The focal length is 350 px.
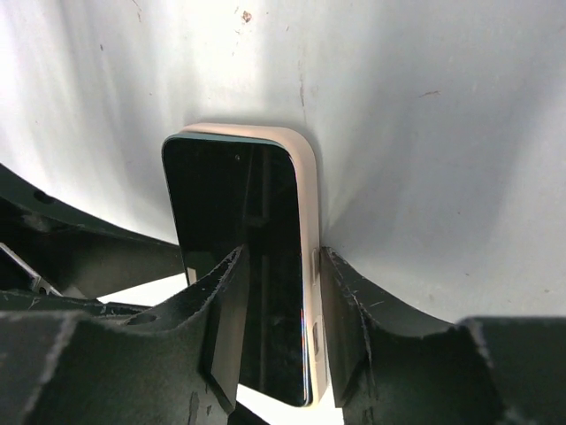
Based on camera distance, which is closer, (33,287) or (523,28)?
(523,28)

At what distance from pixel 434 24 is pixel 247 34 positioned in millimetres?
69

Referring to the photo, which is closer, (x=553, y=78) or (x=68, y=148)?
(x=553, y=78)

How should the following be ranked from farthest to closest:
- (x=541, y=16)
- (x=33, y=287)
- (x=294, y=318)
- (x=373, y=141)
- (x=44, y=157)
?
(x=44, y=157) → (x=33, y=287) → (x=294, y=318) → (x=373, y=141) → (x=541, y=16)

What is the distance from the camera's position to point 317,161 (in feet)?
0.444

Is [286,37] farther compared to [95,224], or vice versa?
[95,224]

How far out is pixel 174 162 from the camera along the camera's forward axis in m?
0.157

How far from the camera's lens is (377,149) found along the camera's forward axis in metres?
0.119

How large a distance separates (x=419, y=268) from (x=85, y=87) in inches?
8.48

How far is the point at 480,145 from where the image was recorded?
10.1 centimetres

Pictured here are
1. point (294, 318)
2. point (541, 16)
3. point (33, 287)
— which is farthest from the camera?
point (33, 287)

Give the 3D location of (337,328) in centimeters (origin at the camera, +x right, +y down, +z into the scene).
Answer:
(1.5, 3.3, 10.1)

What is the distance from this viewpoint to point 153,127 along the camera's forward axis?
0.187 meters

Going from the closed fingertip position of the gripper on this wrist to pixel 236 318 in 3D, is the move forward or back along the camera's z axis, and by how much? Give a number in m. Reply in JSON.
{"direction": "back", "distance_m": 0.035}

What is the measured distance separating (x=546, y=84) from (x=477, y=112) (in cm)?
1.6

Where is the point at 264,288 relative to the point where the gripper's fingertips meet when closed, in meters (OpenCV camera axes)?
(-0.009, 0.017, 0.010)

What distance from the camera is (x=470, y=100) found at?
98 mm

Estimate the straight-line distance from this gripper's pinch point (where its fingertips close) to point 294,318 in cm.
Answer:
3.1

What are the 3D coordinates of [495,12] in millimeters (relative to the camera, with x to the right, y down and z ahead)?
(53, -52, 87)

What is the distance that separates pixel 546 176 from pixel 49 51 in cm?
27.3

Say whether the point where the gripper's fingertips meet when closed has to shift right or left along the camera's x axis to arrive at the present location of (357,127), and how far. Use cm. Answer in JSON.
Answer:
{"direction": "right", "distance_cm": 2.6}

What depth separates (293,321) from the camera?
6.22 inches

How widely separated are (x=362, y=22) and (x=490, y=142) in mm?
53

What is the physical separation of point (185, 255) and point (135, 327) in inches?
4.53

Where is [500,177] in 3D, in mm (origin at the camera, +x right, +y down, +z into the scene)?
(63, -11, 101)

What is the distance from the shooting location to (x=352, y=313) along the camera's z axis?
0.263 feet

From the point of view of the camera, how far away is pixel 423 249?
0.124 metres
